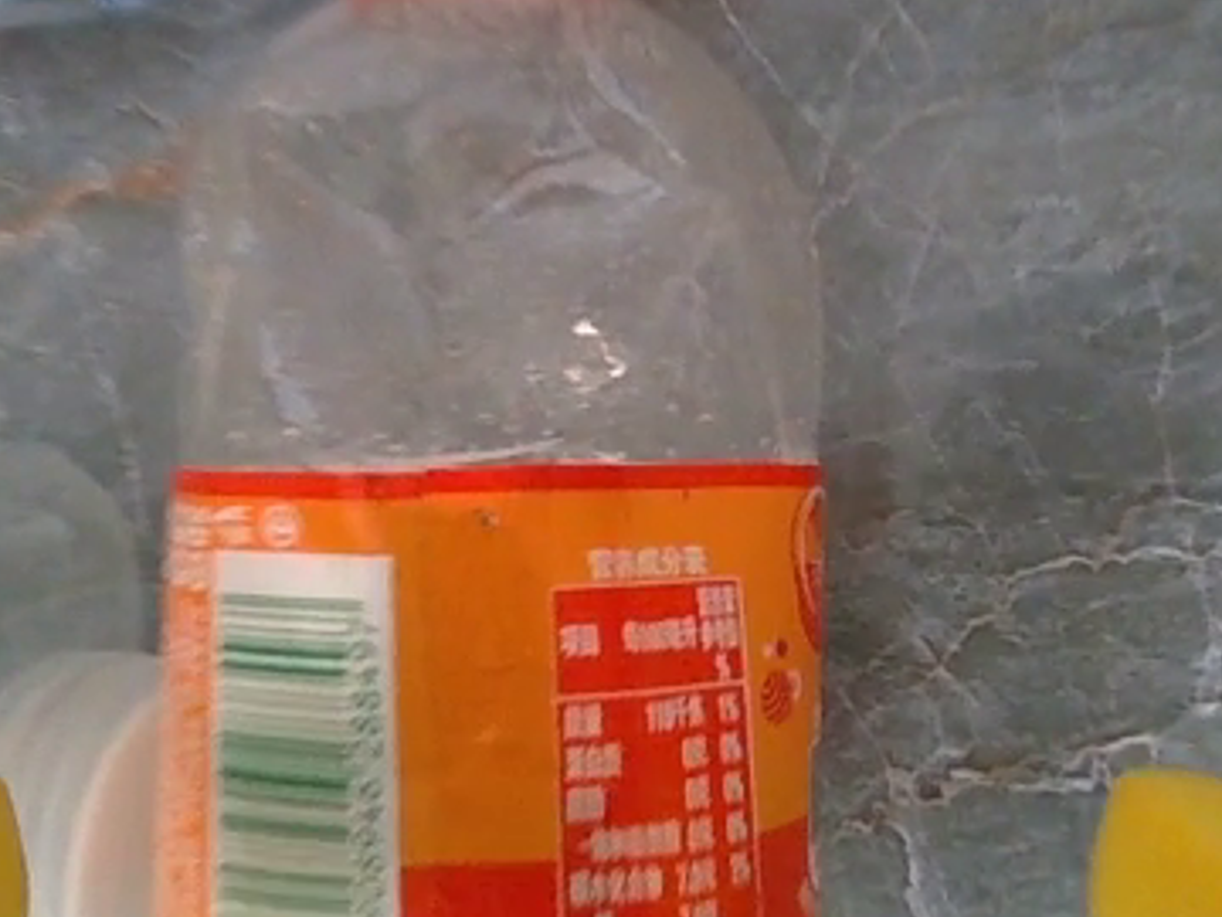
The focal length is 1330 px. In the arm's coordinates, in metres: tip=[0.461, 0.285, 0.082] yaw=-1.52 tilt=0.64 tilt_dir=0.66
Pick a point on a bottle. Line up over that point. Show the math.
Bottle: at (487, 911)
Spot straight below the gripper: (570, 820)
Offset right in the image ≈ -0.006 m
Offset up in the image ≈ -0.007 m
Image right, in the arm's axes = (cos(yaw), sin(yaw)) = (cos(-1.52), sin(-1.52)) = (0.051, -0.999)
Image up, in the arm's axes = (-sin(yaw), cos(yaw)) = (0.999, 0.051)
Move = offset right * image right + offset up * image up = -0.006 * (0.051, -0.999) + (-0.007) * (0.999, 0.051) = (-0.007, 0.006) m
Goal = tip + move = (0.461, 0.285) + (-0.007, 0.006) = (0.454, 0.291) m
Length of the move = sqrt((-0.007)^2 + 0.006^2) = 0.009 m
Lined up already (within 0.02 m)? 0.009 < 0.02, so yes
